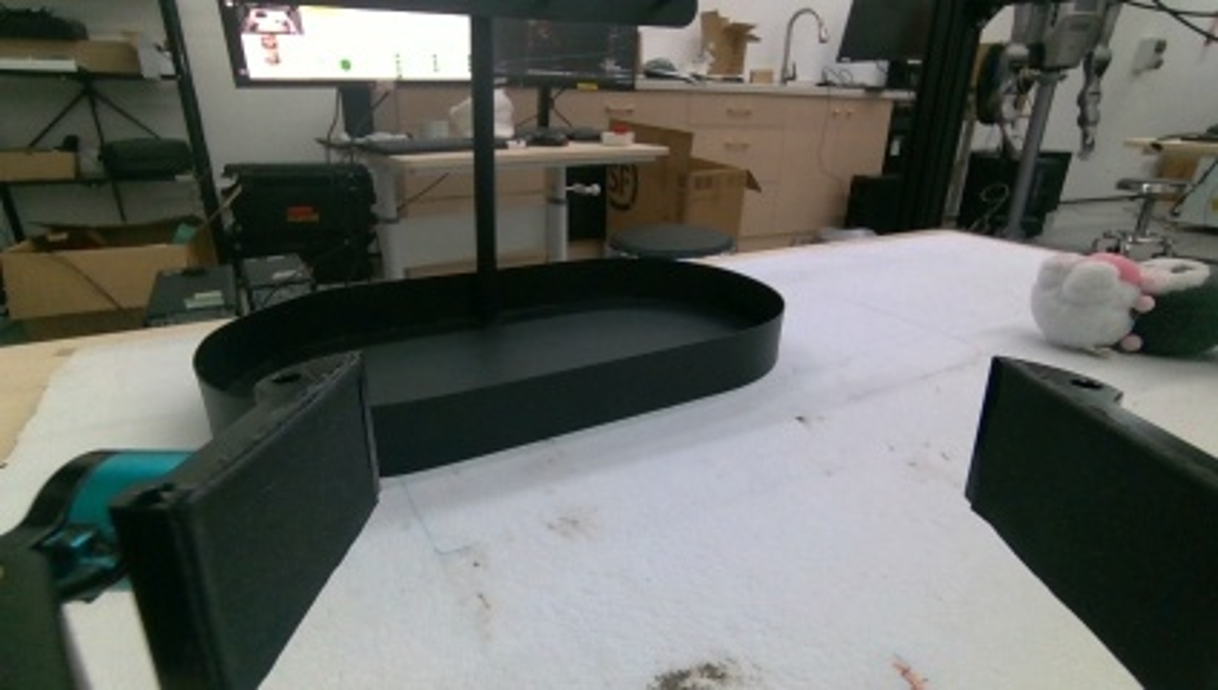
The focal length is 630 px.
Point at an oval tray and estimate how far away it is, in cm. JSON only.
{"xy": [489, 360], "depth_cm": 33.5}
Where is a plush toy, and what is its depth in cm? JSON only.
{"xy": [1116, 306], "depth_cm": 35.0}
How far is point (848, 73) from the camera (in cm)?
347.4
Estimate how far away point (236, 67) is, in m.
1.379
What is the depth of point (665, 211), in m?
2.421
